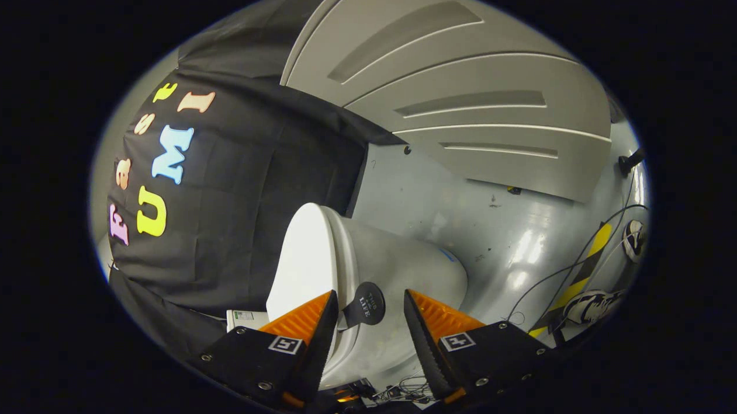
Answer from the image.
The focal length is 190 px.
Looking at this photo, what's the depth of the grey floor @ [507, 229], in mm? It's 415 mm away.
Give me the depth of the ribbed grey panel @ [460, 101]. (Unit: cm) 16.8 cm or so.
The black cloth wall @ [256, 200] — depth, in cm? Looks like 95.8 cm.
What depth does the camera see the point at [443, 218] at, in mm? Roughly 599 mm.
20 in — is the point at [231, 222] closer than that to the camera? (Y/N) N
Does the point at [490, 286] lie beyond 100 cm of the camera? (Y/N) N
